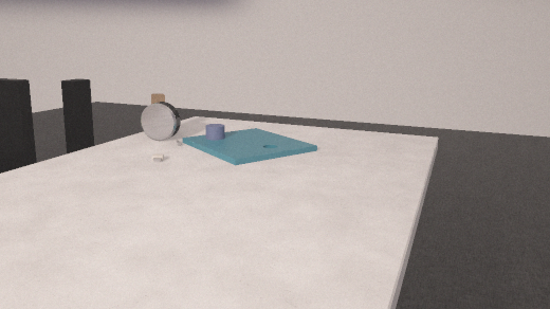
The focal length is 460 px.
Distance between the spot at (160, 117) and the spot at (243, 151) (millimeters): 232
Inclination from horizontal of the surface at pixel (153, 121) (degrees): 90
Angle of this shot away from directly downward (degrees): 75
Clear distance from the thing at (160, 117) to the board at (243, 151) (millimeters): 23
